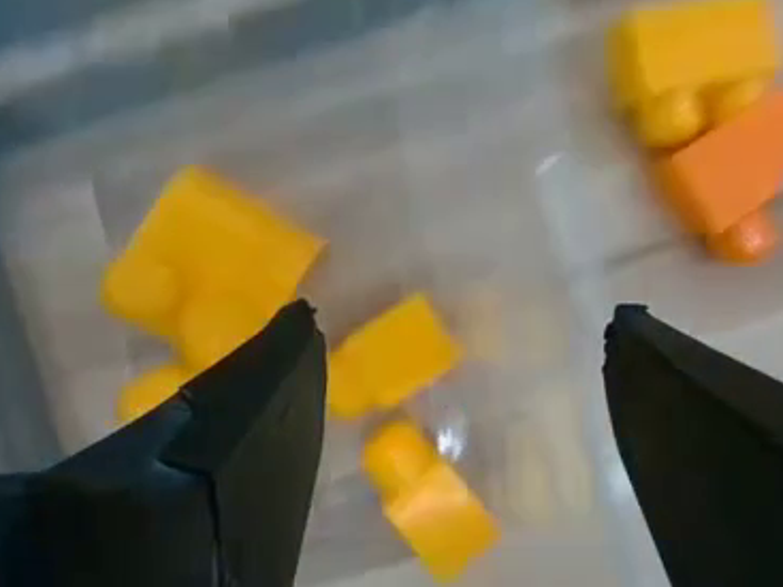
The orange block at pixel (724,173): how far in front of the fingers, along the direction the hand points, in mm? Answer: About 179 mm.
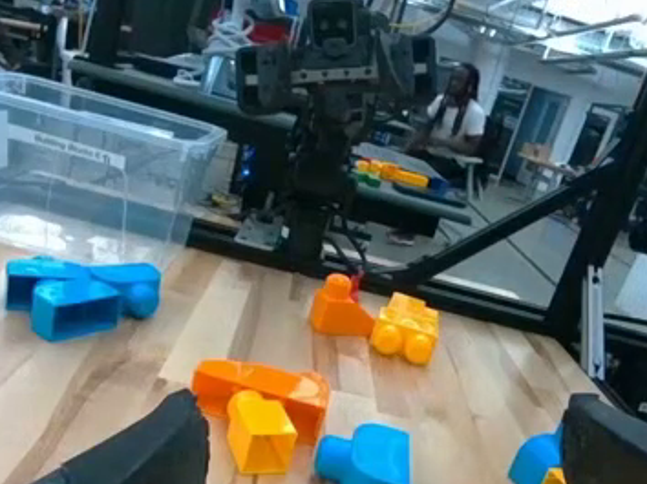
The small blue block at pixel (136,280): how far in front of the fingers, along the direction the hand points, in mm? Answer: About 397 mm.
